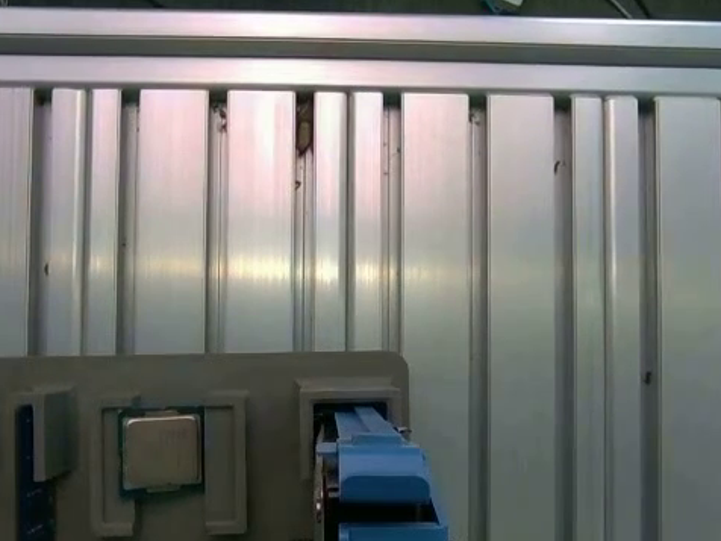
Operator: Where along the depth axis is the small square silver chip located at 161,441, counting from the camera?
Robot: 0.253 meters
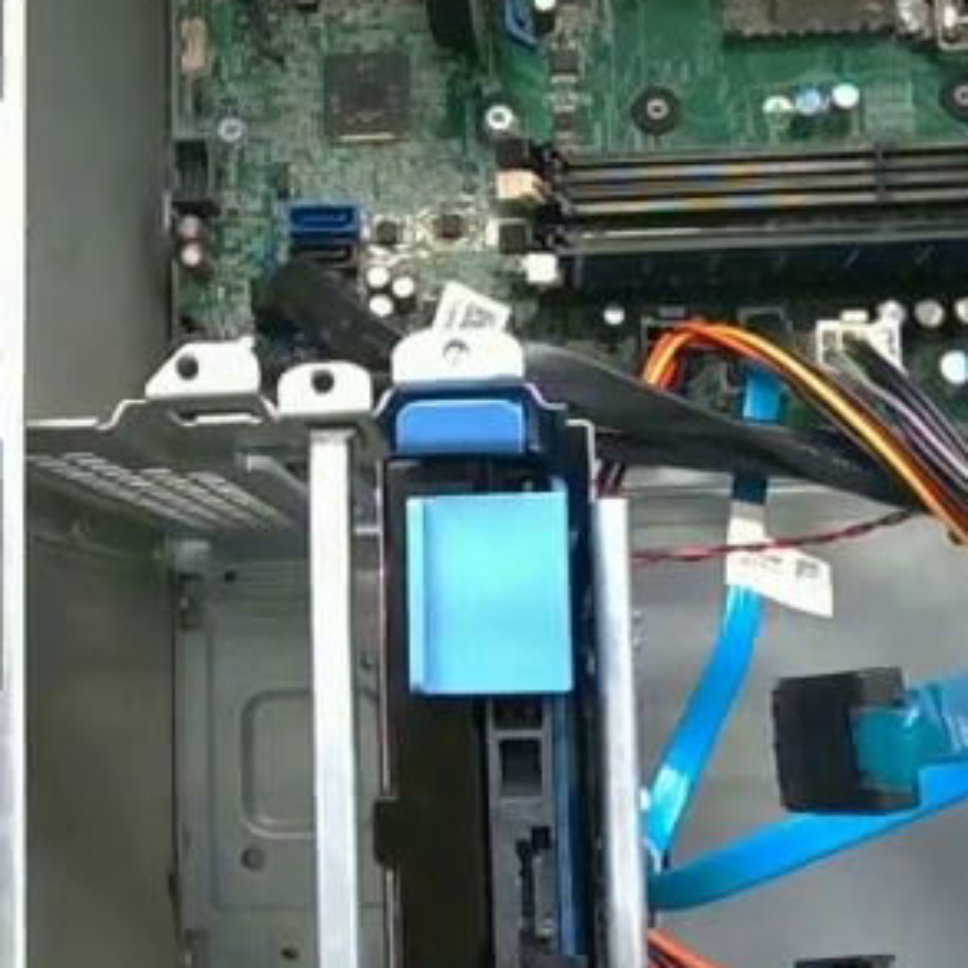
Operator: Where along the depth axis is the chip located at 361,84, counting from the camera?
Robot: 0.323 meters
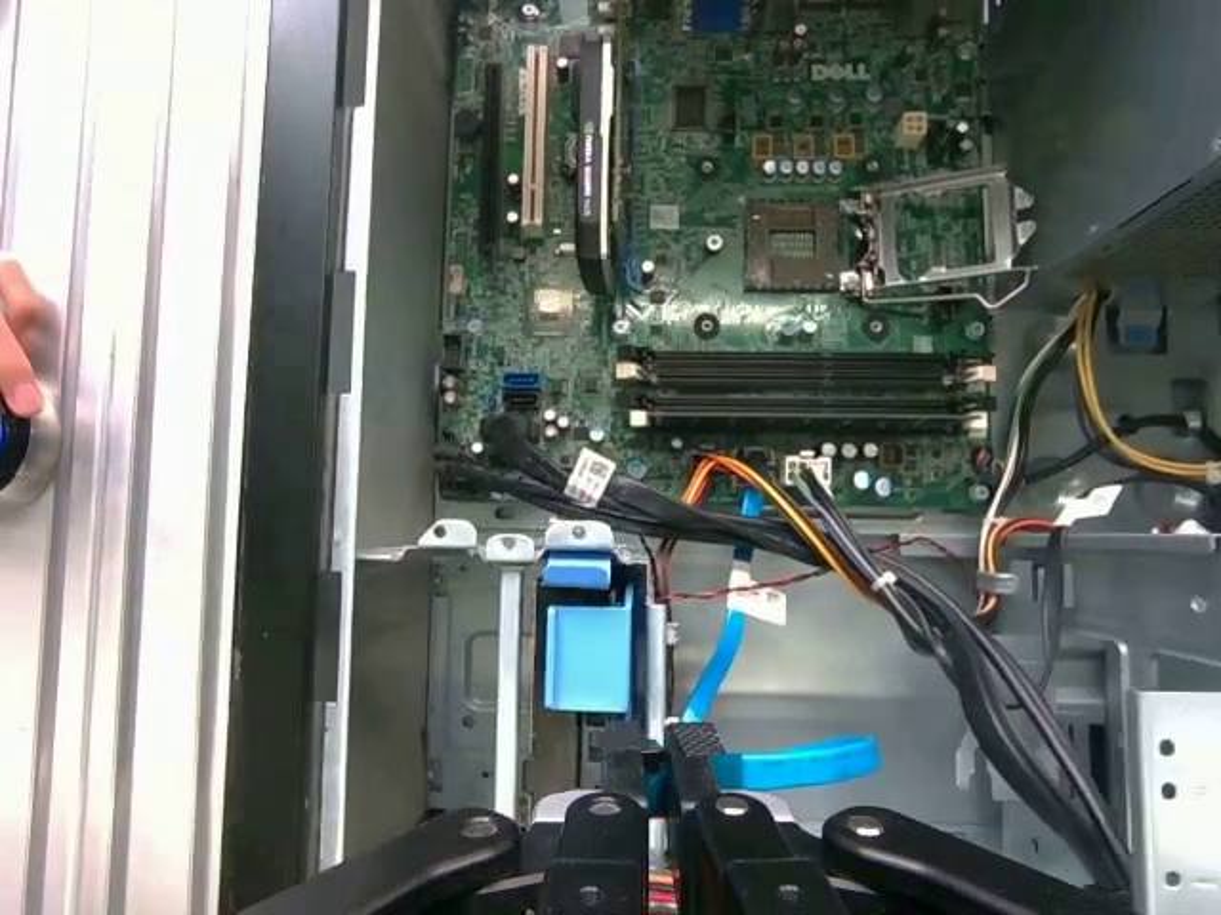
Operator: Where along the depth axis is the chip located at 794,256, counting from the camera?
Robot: 0.340 meters
